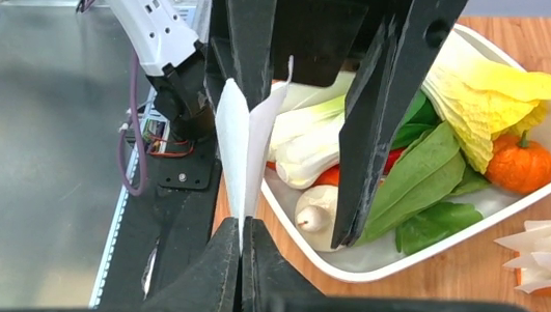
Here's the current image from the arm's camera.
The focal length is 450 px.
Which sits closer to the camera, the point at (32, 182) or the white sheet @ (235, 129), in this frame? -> The white sheet @ (235, 129).
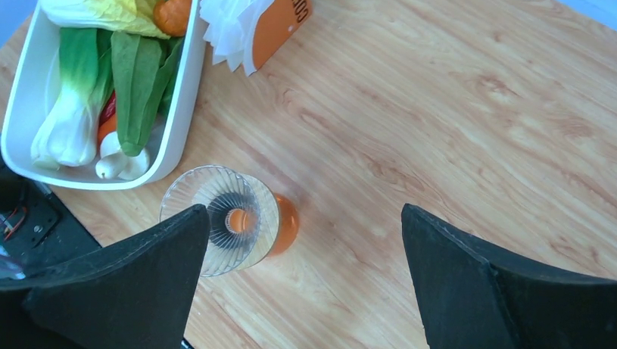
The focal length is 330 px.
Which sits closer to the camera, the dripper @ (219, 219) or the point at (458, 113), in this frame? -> The dripper @ (219, 219).
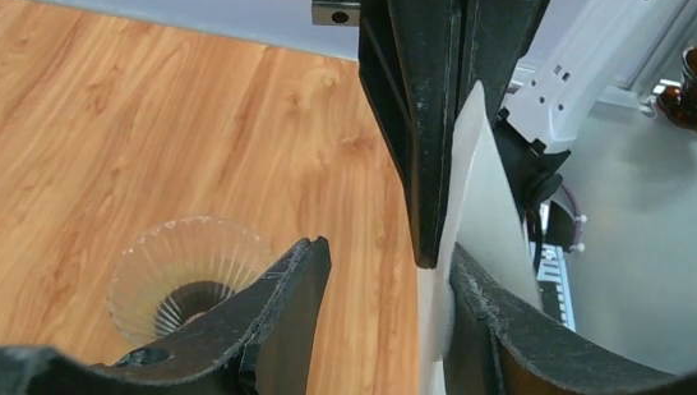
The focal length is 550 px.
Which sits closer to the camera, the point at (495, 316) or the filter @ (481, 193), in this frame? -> The point at (495, 316).
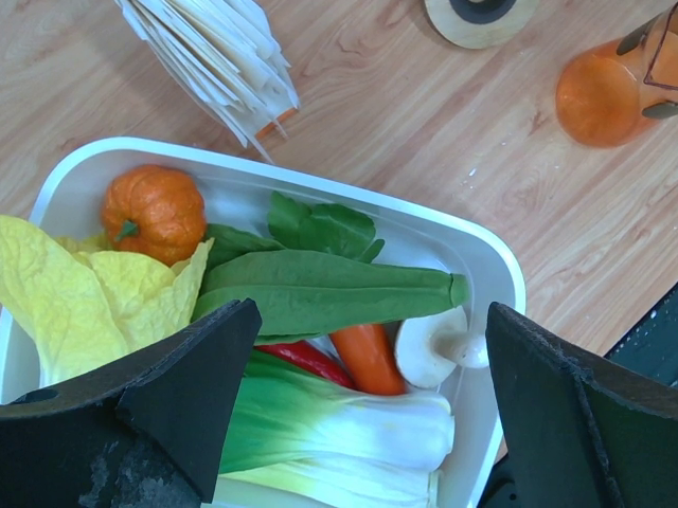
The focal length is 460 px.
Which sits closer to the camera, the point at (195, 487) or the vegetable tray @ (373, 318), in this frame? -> The point at (195, 487).
